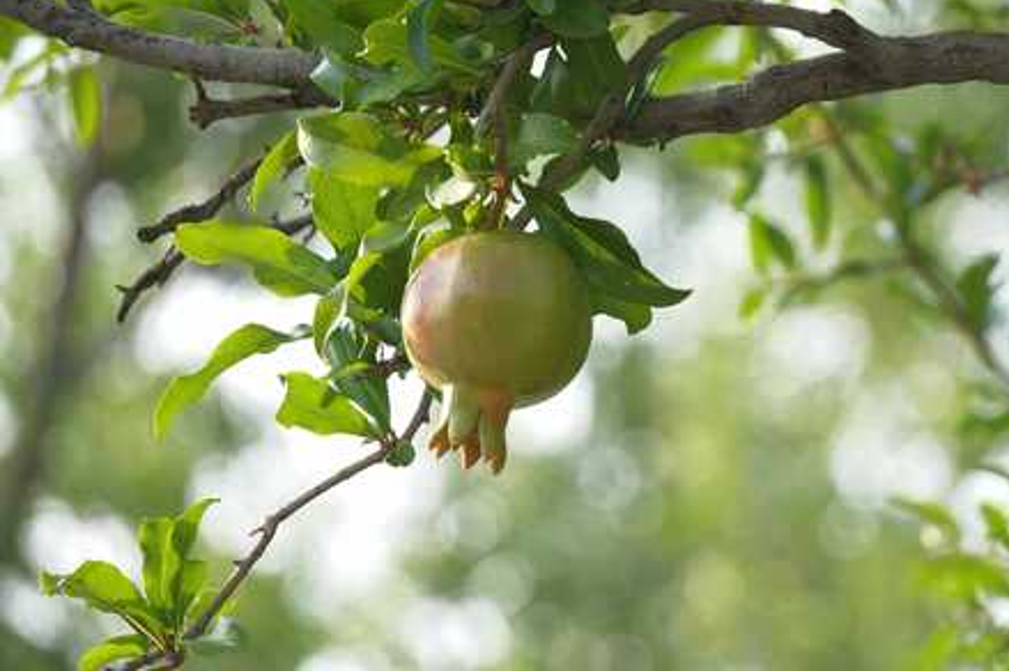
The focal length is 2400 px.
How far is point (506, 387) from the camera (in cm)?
90.2
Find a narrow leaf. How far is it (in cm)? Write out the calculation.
Location: (258, 256)
Opposite edges: (178, 230), (334, 281)
Span in the image = √((334 - 178)² + (281 - 230)²) = 164 px
Real span ≈ 6.8 cm
Depth = focal length × real span / span in the image = 2400 × 6.8 / 164 = 99.5 cm
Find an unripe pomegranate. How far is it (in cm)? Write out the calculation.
Location: (495, 332)
Opposite edges: (465, 465), (518, 233)
Span in the image = √((518 - 465)² + (465 - 233)²) = 238 px
Real span ≈ 8.9 cm
Depth = focal length × real span / span in the image = 2400 × 8.9 / 238 = 89.7 cm
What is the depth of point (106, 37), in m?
0.965
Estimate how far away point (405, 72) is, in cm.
91.7
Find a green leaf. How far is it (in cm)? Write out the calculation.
Location: (601, 253)
Opposite edges: (525, 191), (674, 304)
Span in the image = √((674 - 525)² + (304 - 191)²) = 187 px
Real span ≈ 7.4 cm
Depth = focal length × real span / span in the image = 2400 × 7.4 / 187 = 95.0 cm
